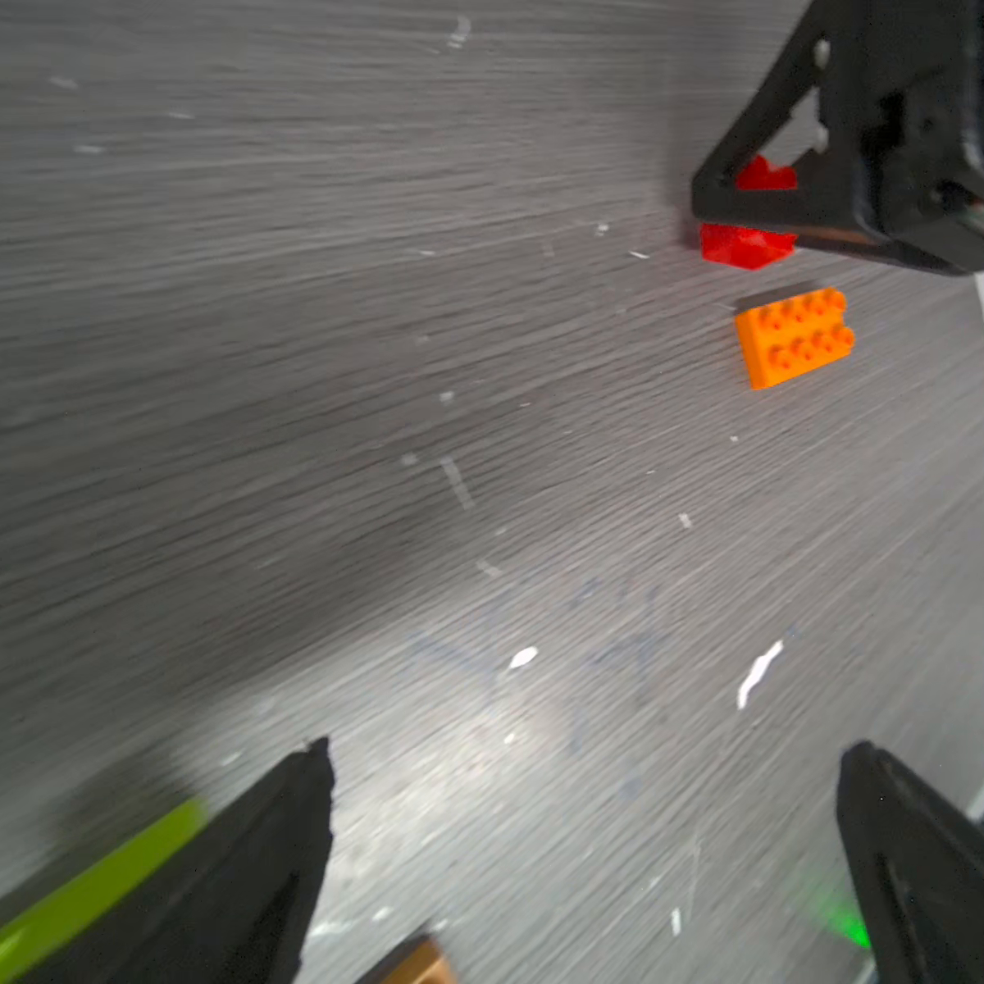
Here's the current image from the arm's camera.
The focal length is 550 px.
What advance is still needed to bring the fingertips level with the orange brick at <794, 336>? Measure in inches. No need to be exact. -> approximately 7 in
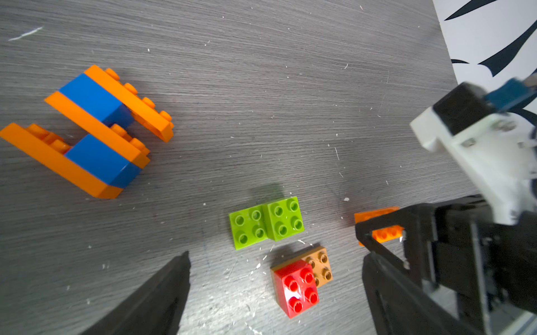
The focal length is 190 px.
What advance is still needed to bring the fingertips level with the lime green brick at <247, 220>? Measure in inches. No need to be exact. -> approximately 3 in
